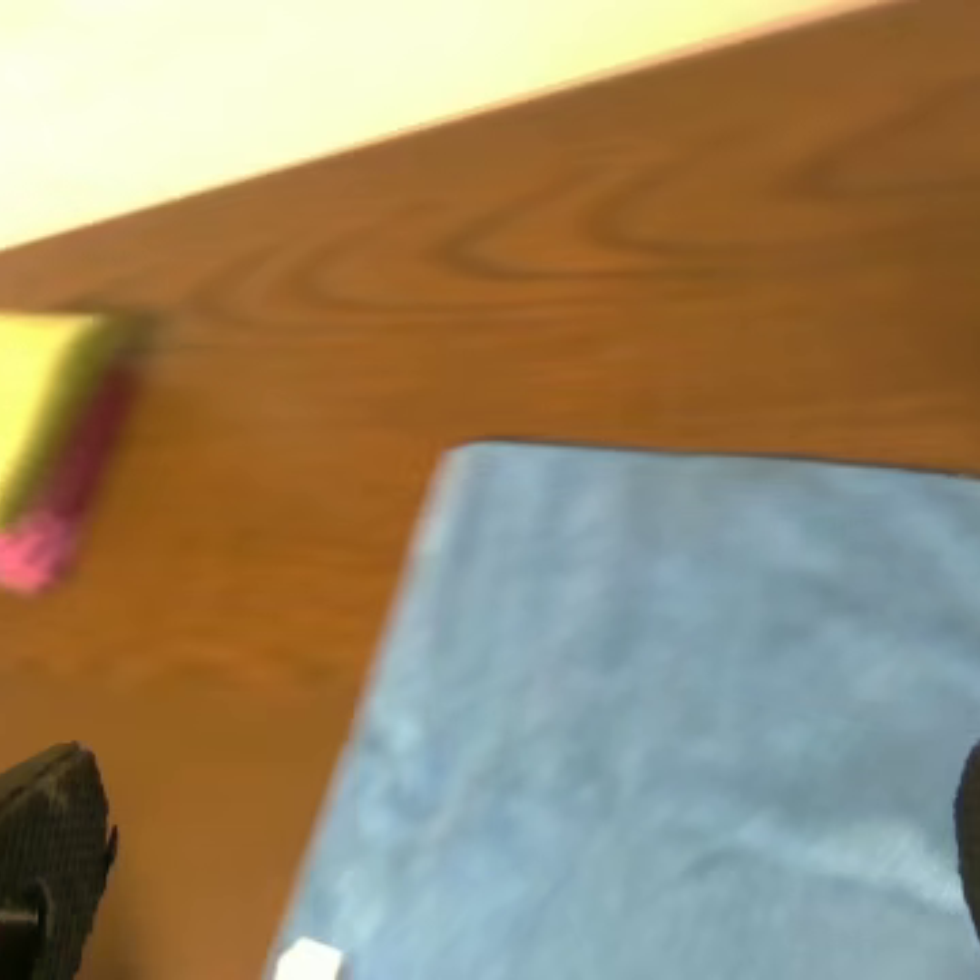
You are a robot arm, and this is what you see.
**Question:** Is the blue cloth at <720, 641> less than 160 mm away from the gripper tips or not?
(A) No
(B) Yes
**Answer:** A

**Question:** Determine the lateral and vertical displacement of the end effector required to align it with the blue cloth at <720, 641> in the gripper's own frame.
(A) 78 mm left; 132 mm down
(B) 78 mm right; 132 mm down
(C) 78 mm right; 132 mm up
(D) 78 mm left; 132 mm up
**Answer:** B

